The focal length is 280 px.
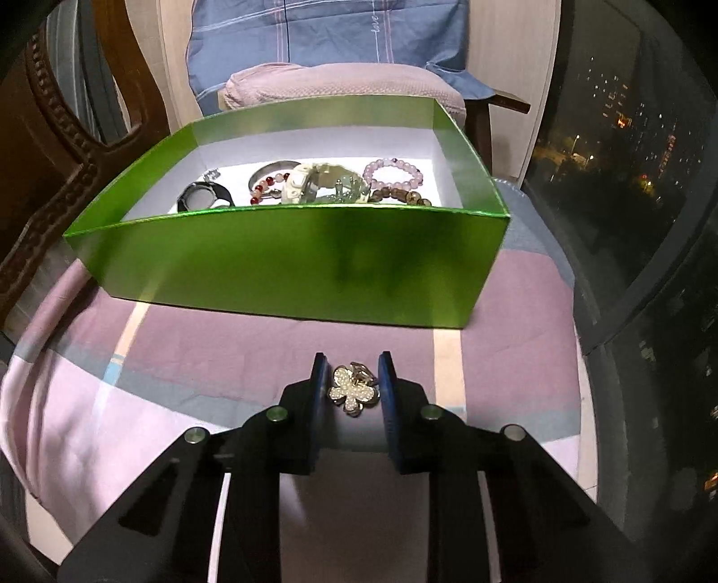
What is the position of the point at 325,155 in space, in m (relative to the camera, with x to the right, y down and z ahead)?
(-0.031, -0.142, 0.263)

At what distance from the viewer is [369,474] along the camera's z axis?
0.098m

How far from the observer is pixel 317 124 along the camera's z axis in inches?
9.38

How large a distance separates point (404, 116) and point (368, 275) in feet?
0.658

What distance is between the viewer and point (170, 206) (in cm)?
23.6

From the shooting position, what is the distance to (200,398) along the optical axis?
11.9cm

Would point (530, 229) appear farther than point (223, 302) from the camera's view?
Yes

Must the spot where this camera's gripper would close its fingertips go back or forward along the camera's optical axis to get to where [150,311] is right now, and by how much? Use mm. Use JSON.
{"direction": "forward", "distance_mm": 27}

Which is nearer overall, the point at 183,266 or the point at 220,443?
the point at 220,443

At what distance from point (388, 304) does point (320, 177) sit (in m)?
0.115

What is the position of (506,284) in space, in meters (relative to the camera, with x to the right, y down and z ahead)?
(0.094, -0.005, 0.153)

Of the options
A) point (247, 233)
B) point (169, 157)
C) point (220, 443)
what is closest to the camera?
point (220, 443)

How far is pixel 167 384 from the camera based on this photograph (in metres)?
0.123

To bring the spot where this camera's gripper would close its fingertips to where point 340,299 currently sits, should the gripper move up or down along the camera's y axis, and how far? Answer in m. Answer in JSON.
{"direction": "up", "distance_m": 0.033}

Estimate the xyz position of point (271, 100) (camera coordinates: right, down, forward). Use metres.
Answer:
(-0.106, -0.241, 0.275)

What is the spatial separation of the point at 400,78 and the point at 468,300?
340 mm

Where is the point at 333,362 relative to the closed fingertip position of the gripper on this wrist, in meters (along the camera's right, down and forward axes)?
(-0.012, -0.002, 0.003)

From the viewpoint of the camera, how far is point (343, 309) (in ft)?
0.440

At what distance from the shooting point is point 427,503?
0.087 meters

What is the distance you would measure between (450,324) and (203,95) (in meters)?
0.955

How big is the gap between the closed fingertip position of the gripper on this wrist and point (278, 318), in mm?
53

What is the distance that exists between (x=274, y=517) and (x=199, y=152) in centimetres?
35.2

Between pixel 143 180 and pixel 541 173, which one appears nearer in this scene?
pixel 143 180

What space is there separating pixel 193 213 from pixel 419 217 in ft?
0.285

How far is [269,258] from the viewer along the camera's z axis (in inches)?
4.38

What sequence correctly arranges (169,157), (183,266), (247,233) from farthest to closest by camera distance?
(169,157) → (183,266) → (247,233)

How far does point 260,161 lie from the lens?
10.73 inches
